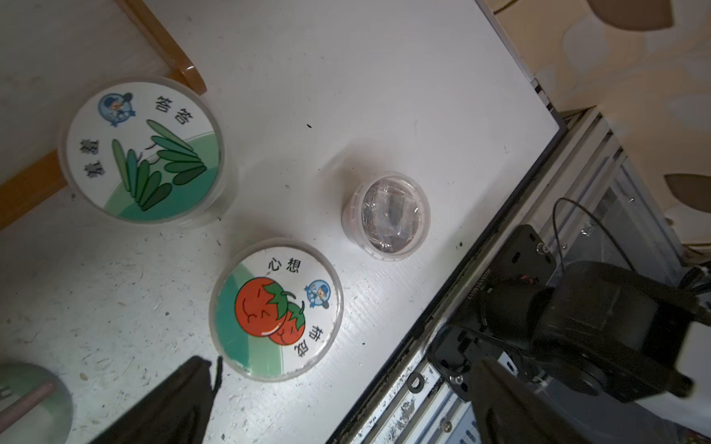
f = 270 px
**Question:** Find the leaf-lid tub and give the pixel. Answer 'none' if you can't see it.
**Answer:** x=141, y=151

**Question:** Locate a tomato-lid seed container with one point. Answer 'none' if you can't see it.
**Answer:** x=277, y=310

